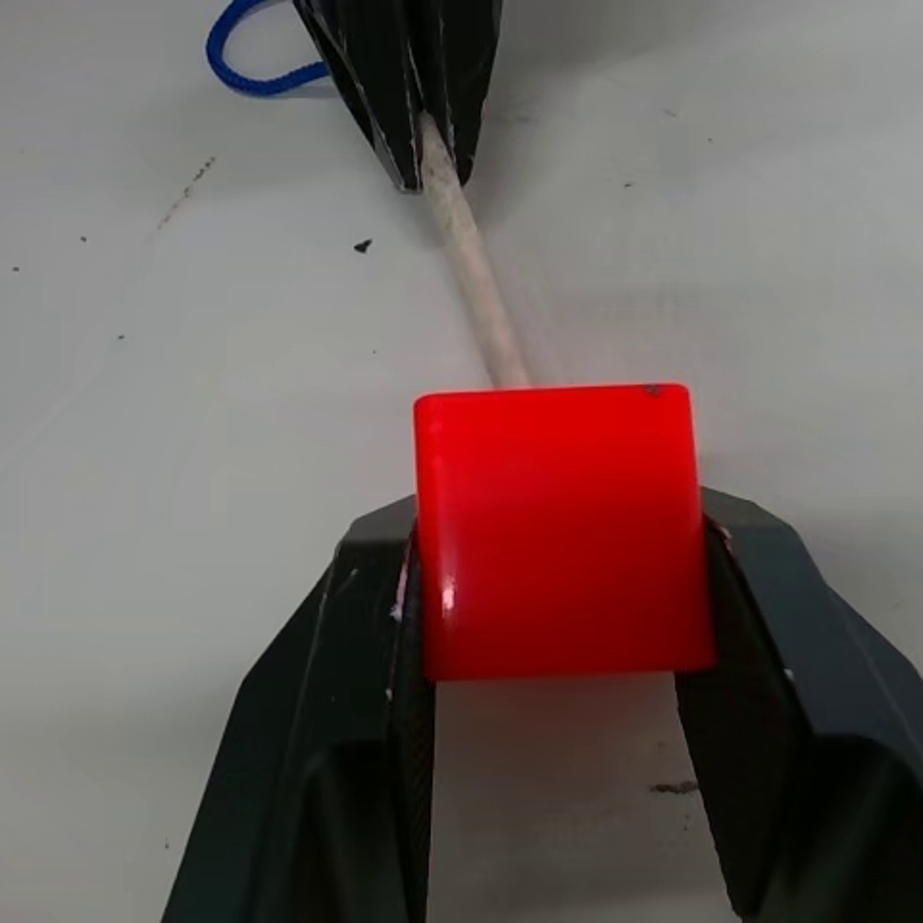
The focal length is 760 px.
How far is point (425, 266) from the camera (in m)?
0.114
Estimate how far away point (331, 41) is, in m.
0.101
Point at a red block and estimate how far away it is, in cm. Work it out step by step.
Pixel: (562, 533)
Edge pixels: (556, 388), (570, 674)
Apparent size = √((570 - 556)² + (674 - 388)²) = 286 px
Physical size ≈ 2.9 cm
Distance from the camera = focal length × physical size / apparent size = 760 × 2.9 / 286 = 7.7 cm
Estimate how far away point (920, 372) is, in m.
0.101
